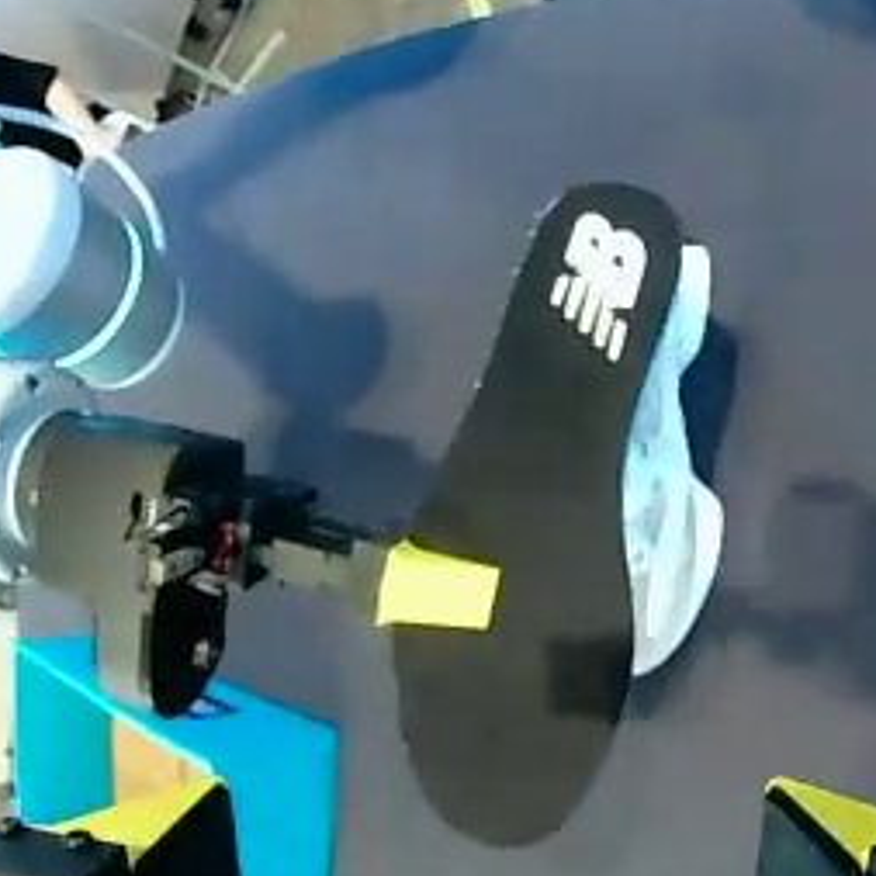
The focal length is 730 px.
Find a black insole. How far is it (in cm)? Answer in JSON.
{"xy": [510, 708], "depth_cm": 25.9}
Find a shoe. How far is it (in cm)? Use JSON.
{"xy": [669, 514], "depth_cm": 40.4}
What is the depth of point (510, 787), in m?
0.26
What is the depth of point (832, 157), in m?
0.41
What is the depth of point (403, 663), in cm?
26.4
